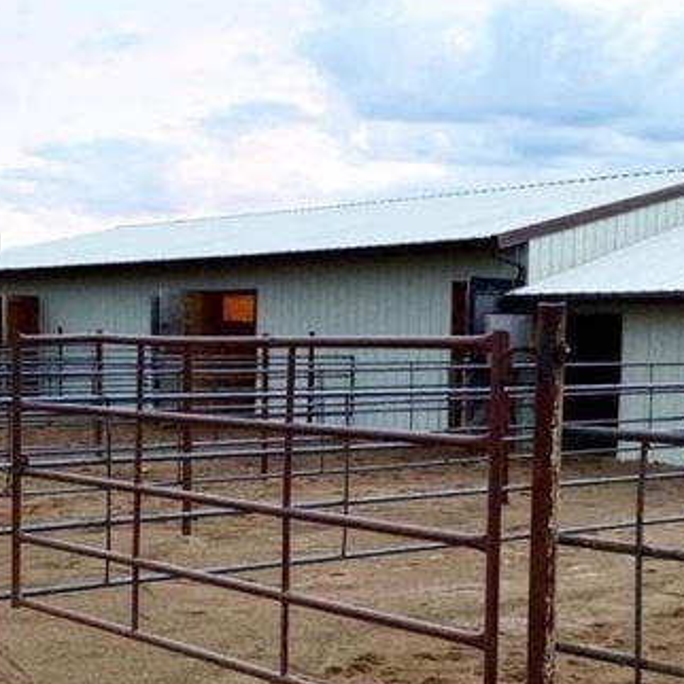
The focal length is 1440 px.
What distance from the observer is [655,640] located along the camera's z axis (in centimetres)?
633

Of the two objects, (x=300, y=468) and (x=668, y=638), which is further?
(x=300, y=468)

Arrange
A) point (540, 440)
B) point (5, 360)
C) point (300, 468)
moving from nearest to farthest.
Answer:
1. point (540, 440)
2. point (300, 468)
3. point (5, 360)

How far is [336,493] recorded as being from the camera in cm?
1126

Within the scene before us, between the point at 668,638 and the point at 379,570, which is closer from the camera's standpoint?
the point at 668,638

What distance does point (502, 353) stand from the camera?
338 centimetres

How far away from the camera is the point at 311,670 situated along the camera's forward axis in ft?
18.9

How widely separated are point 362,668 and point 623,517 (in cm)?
557

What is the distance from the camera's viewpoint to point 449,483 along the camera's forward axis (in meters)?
12.9

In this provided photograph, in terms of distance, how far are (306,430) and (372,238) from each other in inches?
594

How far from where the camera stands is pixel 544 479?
3.26 m

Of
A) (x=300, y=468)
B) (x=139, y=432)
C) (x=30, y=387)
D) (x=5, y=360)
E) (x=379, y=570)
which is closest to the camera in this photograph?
(x=139, y=432)

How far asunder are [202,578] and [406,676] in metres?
1.49

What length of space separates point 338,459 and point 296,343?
9.39m

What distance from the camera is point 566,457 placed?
1610 cm

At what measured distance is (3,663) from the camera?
579cm

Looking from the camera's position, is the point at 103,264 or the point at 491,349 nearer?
the point at 491,349

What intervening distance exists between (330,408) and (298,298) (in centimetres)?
411

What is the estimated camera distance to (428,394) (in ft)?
34.7

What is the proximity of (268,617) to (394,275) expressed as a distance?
11.5 m

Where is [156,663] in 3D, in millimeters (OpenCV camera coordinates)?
(-769, 1331, 5851)

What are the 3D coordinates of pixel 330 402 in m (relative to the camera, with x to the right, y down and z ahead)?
(-0.13, 0.69, 16.30)

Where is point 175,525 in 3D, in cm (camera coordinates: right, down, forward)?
(-117, 129, 1001)
